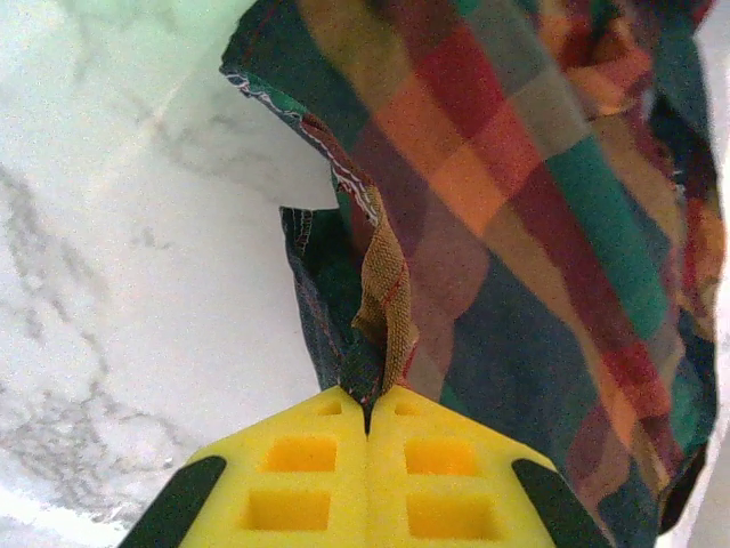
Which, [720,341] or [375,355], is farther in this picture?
[720,341]

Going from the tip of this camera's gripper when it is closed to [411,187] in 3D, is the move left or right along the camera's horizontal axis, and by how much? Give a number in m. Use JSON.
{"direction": "right", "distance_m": 0.026}

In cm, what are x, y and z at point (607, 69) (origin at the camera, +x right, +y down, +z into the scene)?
(17.2, -14.3, 31.2)

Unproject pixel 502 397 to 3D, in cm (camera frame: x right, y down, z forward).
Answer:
(8.9, 8.1, 28.6)

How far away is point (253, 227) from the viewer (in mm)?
214

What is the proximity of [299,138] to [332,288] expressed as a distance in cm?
12.5

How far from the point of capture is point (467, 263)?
273 mm

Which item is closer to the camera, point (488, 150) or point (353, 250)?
point (353, 250)

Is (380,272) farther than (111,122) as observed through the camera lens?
No

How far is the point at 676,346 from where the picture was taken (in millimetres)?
394

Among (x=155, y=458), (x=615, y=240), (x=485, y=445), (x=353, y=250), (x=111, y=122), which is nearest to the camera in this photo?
(x=485, y=445)

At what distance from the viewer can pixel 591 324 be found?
34.2 cm

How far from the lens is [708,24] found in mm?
435

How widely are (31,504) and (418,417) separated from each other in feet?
0.598

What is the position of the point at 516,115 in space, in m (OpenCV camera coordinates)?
(0.092, -0.094, 0.268)

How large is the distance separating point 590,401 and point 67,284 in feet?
1.168

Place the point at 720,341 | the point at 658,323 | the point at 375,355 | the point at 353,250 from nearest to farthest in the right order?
1. the point at 375,355
2. the point at 353,250
3. the point at 658,323
4. the point at 720,341

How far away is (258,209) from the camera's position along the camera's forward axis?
214mm

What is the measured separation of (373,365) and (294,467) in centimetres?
2.6

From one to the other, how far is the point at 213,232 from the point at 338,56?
0.105m

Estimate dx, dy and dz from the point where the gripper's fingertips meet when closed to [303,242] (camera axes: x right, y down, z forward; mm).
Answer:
(-18, -38, 30)

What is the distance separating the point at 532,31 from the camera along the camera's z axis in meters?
0.254

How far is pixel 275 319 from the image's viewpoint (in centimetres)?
22.6

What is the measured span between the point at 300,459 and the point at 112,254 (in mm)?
146

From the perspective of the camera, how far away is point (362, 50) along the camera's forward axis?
0.736 ft

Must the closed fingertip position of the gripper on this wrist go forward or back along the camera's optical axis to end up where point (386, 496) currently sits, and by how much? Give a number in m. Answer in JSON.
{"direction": "back", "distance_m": 0.038}

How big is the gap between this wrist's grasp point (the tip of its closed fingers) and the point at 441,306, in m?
0.177
